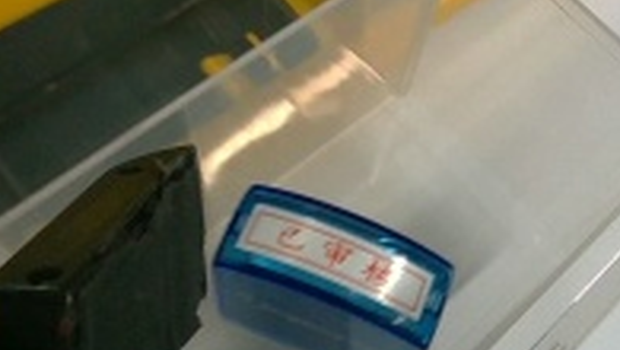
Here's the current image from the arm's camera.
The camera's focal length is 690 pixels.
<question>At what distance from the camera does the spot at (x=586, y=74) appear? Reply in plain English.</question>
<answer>I'd estimate 14.2 centimeters.</answer>
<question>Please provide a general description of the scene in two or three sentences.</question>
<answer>A blue, translucent stamp-like object bearing a white label with red Chinese characters lies in or beside a clear plastic container. A dark, angular object occupies the lower left of the view. Dark and yellow areas are visible in the upper left background.</answer>
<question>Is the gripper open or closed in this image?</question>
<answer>The state of the gripper cannot be determined with certainty from this image.</answer>
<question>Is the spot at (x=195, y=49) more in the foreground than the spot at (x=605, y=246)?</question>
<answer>no</answer>
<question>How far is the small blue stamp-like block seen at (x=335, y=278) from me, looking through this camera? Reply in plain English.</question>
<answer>Its depth is about 13.2 centimeters.</answer>
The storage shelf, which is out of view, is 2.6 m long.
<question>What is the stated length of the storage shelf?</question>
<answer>The stated length of the storage shelf is 2.6 m.</answer>
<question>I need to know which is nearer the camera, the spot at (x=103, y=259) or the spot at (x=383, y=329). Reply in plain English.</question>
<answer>The spot at (x=103, y=259), by the look of it.</answer>
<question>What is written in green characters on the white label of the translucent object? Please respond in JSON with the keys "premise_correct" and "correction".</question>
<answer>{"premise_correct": false, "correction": "The characters on the white label are red, not green."}</answer>
